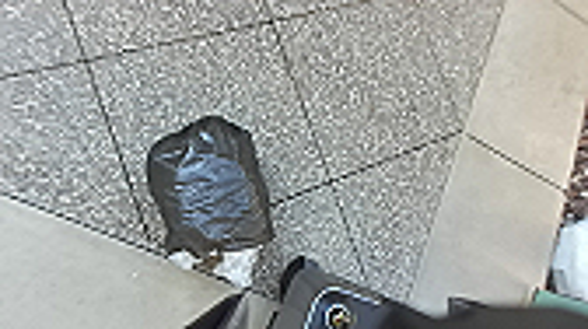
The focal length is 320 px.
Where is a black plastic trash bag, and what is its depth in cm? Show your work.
Position in the image: (211, 187)
Edge pixels: (189, 125), (226, 249)
Size in pixels = √((226 - 189)² + (249 - 125)²) = 129 px
True size ≈ 29.4 cm
Depth = focal length × true size / size in pixels = 320 × 29.4 / 129 = 72.9 cm
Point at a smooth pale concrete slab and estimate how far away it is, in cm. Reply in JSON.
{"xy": [78, 264], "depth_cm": 82.1}
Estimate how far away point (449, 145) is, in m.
1.175
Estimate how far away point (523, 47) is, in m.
1.322
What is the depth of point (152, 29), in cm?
92.7
